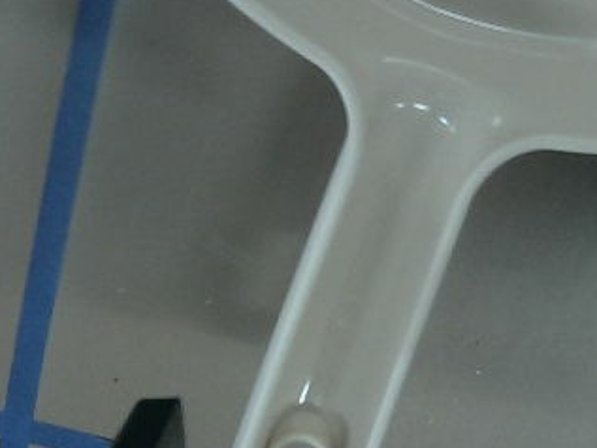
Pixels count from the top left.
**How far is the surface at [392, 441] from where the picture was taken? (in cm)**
29.4 centimeters

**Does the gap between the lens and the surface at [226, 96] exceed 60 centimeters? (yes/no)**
no

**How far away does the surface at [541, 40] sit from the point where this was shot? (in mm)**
237 millimeters

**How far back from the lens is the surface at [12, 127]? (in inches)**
10.5 inches

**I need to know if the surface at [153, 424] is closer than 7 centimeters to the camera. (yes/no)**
no

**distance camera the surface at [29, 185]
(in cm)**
27.2 centimeters

